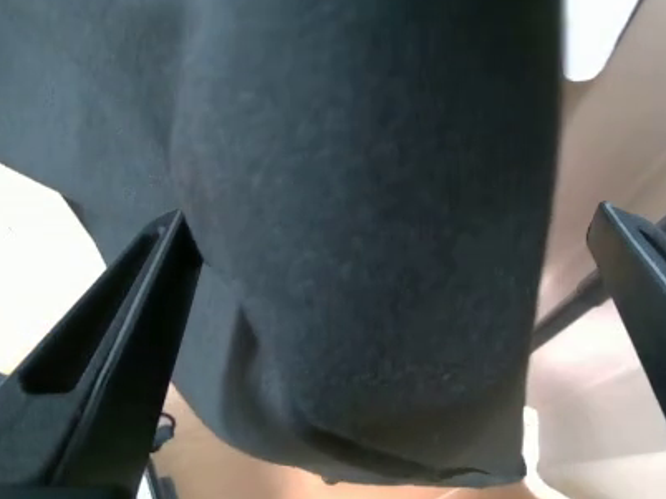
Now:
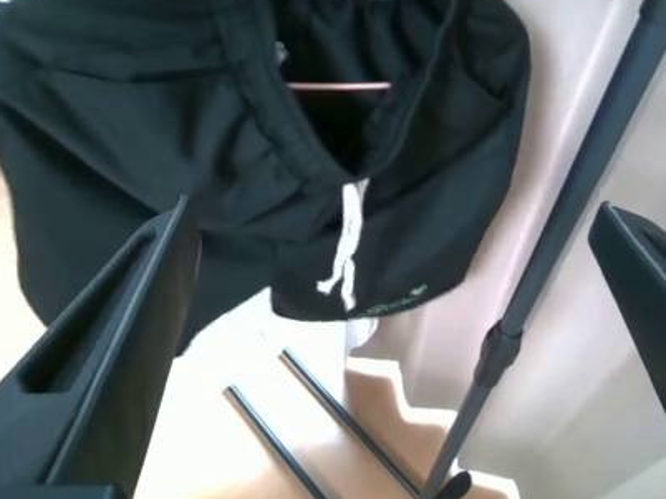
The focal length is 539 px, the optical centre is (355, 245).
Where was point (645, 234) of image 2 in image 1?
on the gripper
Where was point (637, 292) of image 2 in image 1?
on the gripper
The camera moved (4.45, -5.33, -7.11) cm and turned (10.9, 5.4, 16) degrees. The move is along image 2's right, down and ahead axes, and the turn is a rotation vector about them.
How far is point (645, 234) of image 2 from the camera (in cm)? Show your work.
In image 1: it moves with the camera, so can't triangulate
Depth ≈ 12.5 cm
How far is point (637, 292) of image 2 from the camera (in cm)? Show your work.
In image 1: it moves with the camera, so can't triangulate
Depth ≈ 12.5 cm
